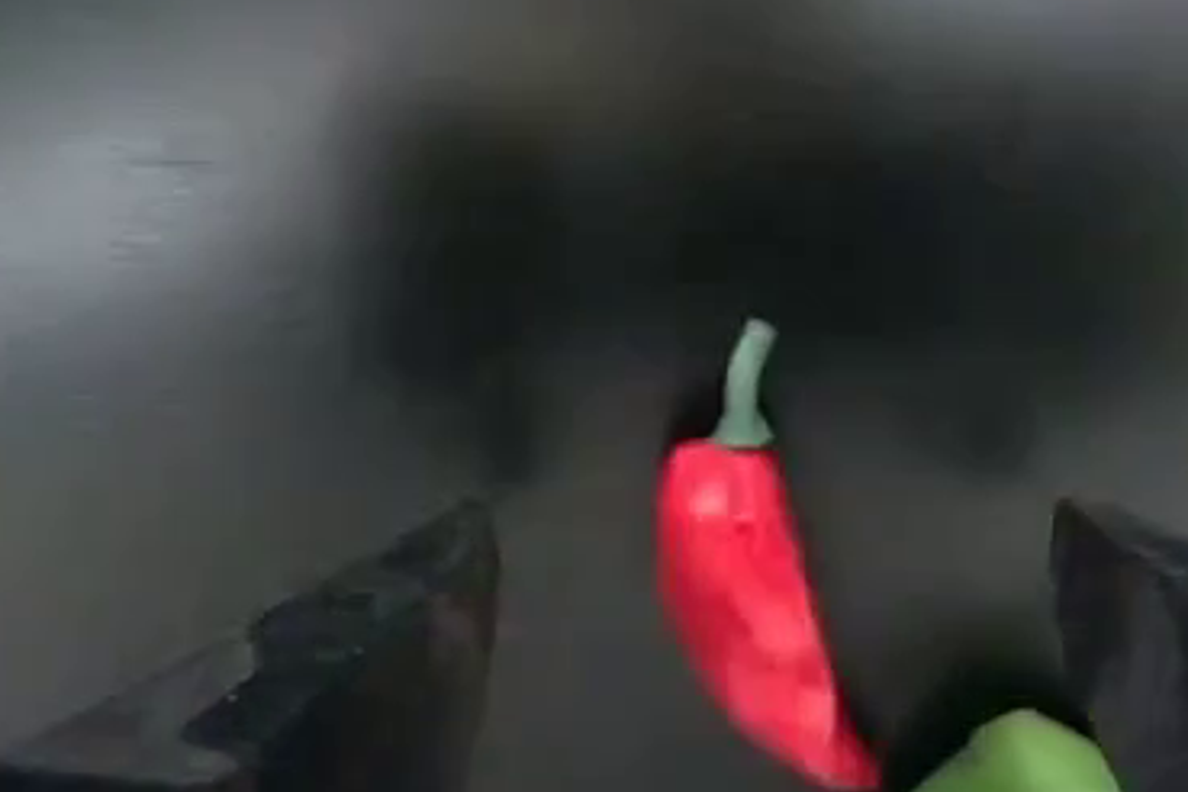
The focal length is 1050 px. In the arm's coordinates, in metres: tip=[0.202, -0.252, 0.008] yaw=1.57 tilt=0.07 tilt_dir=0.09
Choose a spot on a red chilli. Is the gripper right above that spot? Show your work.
Red chilli: at (735, 594)
Spot straight below the gripper: (776, 505)
Offset right in the image ≈ -0.005 m
Offset up in the image ≈ -0.011 m
Image right, in the arm's axes = (cos(yaw), sin(yaw)) = (cos(1.57), sin(1.57)) = (0.001, 1.000)
Image up, in the arm's axes = (-sin(yaw), cos(yaw)) = (-1.000, 0.001)
Move = offset right × image right + offset up × image up = -0.005 × (0.001, 1.000) + (-0.011) × (-1.000, 0.001) = (0.011, -0.005) m
Target = tip + move = (0.202, -0.252) + (0.011, -0.005) = (0.213, -0.257) m
Distance to move = √(0.011² + (-0.005)²) = 0.012 m
Lined up (within 0.02 m)? 0.012 < 0.02, so yes
